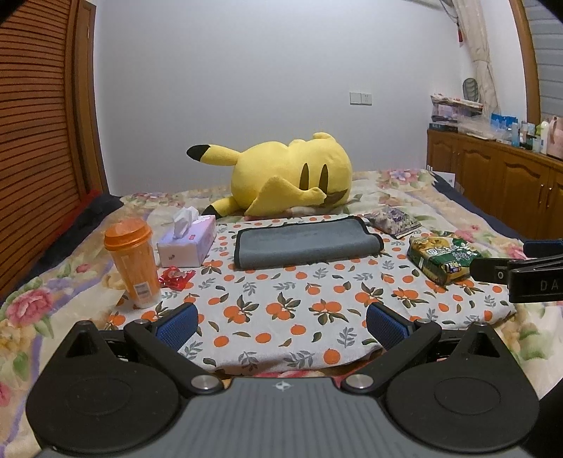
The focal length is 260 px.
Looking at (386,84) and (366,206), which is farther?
(386,84)

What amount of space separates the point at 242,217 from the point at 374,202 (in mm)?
458

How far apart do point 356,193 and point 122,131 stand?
5.706 ft

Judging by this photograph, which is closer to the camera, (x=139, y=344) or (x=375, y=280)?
(x=139, y=344)

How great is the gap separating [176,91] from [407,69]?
5.729 ft

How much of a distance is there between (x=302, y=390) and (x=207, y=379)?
0.082 feet

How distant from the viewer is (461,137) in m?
1.373

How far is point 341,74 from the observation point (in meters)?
1.563

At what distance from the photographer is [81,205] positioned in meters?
0.745

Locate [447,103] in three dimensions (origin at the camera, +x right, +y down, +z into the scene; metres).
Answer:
(1.224, -1.052, 1.469)

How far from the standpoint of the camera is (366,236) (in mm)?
550

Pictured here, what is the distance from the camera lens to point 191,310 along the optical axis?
12.9 centimetres

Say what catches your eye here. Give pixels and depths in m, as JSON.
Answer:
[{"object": "orange-print cloth", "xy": [281, 317], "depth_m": 0.373}]

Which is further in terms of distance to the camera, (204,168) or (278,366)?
(204,168)

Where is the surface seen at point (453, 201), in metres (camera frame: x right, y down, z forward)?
(0.666, -0.170, 0.868)

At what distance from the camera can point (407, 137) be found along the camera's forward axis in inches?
70.56

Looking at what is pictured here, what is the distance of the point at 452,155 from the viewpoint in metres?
1.525

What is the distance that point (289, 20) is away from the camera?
135.1 centimetres
